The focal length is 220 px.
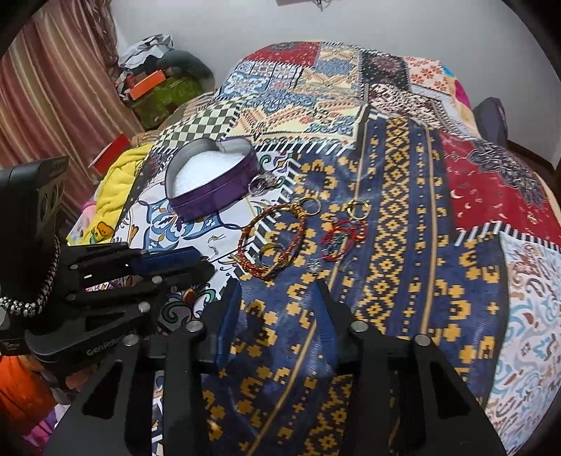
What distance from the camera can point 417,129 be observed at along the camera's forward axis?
0.17 metres

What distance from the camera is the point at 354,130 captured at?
18.8 centimetres

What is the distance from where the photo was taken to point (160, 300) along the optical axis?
0.358 ft

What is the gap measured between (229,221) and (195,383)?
0.15m

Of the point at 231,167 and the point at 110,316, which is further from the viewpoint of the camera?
the point at 231,167

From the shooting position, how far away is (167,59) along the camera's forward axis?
1.04 meters

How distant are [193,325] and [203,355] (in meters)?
0.01

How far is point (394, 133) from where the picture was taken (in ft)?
0.59

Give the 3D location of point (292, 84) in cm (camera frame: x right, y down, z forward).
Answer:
(5.2, -40.4, 49.0)

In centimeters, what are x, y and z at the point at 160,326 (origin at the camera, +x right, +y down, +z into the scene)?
(-8.2, 6.9, 13.1)

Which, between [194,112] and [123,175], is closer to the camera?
[123,175]

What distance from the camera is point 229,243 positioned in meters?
0.17

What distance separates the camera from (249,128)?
248mm

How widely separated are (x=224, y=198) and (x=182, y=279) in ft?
0.29

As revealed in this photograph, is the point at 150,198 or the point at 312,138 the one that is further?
the point at 150,198

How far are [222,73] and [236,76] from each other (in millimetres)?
1183

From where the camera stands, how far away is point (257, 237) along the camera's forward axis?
6.80 inches

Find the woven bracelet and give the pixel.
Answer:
(272, 242)
